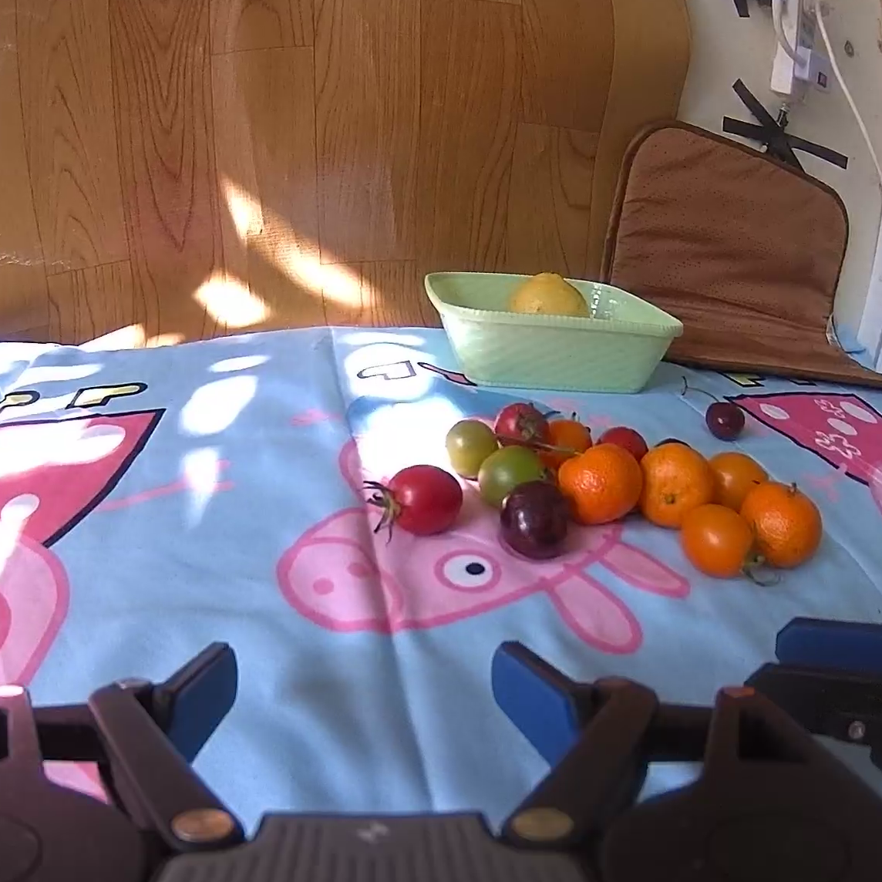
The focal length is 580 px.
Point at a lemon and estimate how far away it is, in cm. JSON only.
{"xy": [548, 295], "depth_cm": 39.1}
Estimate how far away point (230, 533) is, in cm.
23.4
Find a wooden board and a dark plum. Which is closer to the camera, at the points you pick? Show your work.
Wooden board: at (282, 160), depth ≈ 41.6 cm
Dark plum: at (534, 519), depth ≈ 21.4 cm
Comparison: 21.4 < 41.6
Answer: dark plum
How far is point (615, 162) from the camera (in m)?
0.44
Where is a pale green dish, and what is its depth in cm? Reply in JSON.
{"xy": [560, 353], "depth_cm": 33.8}
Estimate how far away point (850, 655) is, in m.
0.13
